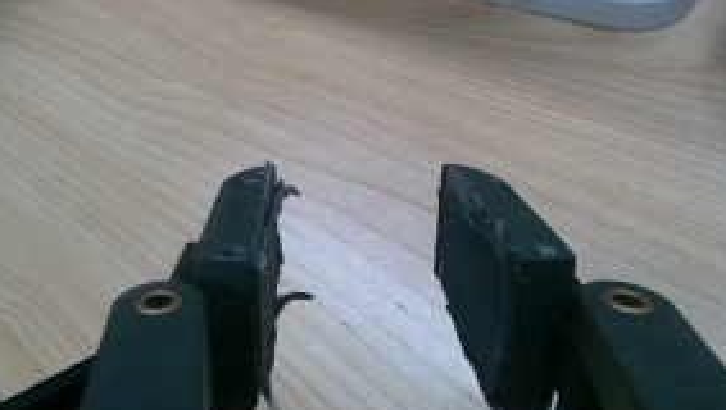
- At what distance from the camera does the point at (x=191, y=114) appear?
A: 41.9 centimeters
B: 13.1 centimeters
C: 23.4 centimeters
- C
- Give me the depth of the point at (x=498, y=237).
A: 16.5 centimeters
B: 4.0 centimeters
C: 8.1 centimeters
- C
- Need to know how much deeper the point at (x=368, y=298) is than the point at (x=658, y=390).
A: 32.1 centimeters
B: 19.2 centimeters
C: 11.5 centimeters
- C
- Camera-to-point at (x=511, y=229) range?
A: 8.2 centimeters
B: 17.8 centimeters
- A
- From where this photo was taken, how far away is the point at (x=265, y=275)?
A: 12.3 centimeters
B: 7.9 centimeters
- B
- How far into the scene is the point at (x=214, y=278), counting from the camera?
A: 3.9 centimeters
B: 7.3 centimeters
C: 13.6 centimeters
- B
